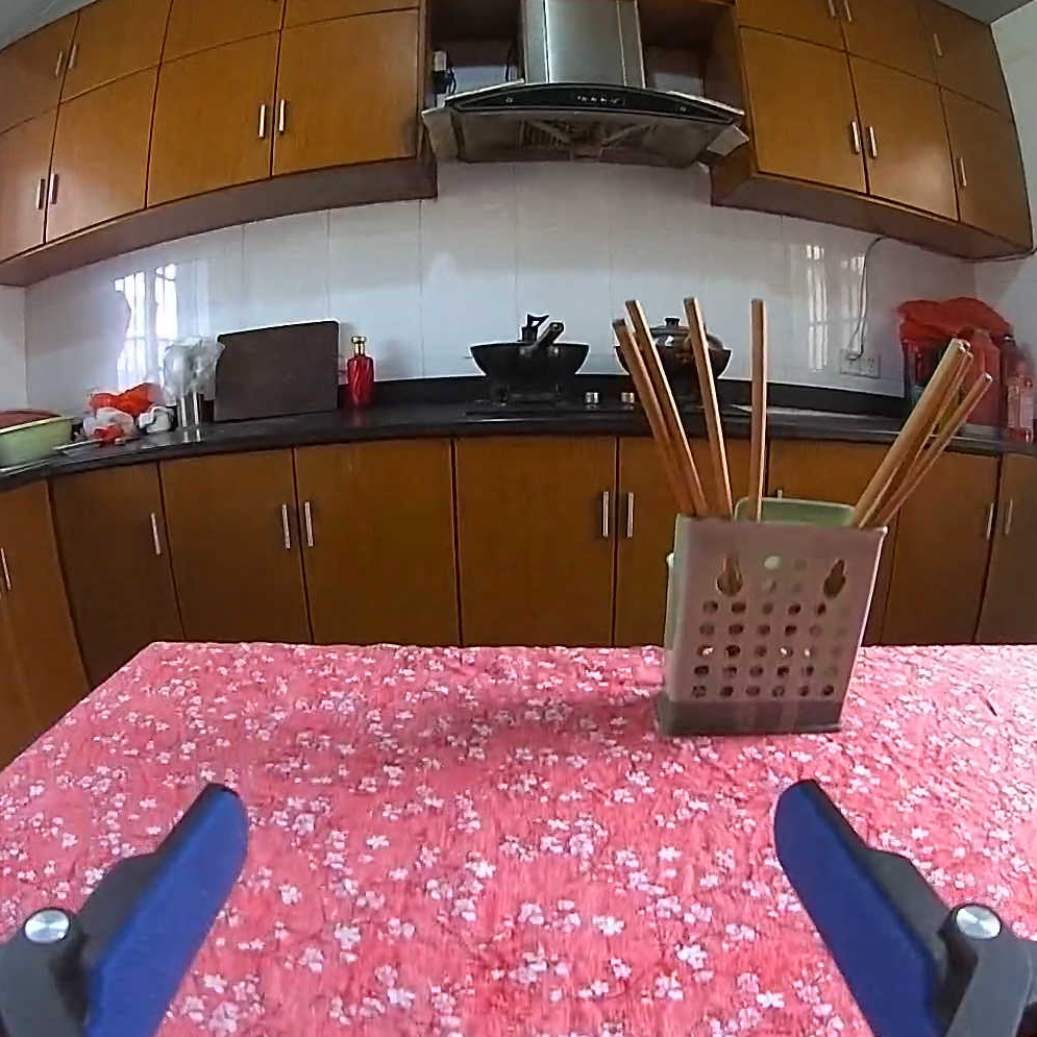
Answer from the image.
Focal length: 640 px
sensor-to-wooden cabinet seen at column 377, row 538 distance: 1.450 meters
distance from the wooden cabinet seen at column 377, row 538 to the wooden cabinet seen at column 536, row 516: 0.367 meters
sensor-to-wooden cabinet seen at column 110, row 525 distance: 1.418 meters
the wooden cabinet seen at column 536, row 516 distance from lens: 1.444 meters
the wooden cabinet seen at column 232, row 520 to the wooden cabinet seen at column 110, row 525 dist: 0.373 meters
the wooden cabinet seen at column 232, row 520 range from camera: 1.424 meters
